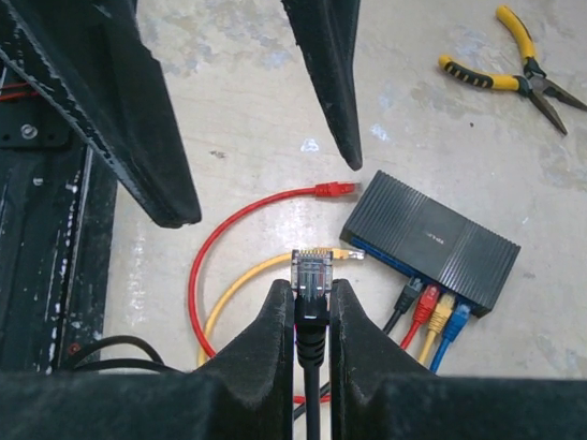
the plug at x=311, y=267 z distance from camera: 0.129m
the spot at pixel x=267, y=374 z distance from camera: 0.075m
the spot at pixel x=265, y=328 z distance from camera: 0.099m
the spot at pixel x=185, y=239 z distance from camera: 0.419m
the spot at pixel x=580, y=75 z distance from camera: 0.485m
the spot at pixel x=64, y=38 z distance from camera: 0.110m
